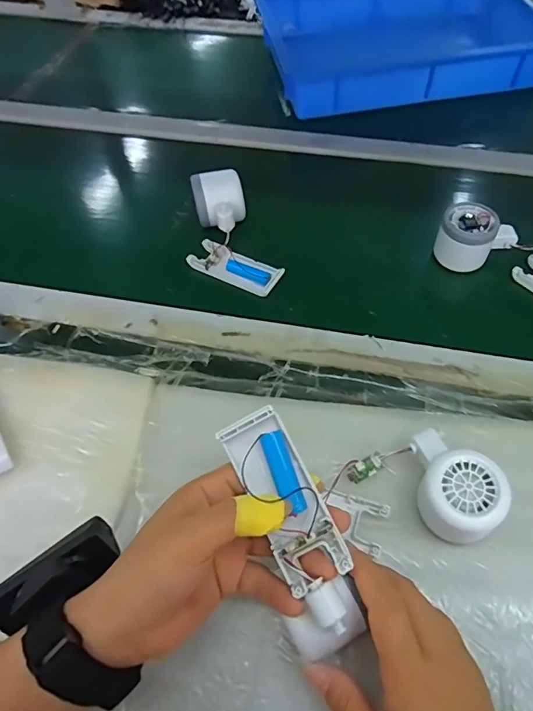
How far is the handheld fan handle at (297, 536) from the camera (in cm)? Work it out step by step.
Edge pixels: (253, 412), (340, 649)
Physical span ~ 14.8 cm
Span in pixels = sqrt((340 - 253)**2 + (649 - 412)**2) = 252 px
Focal length ~ 450 px
Distance = focal length * physical span / span in pixels = 450 * 14.8 / 252 = 26.4 cm
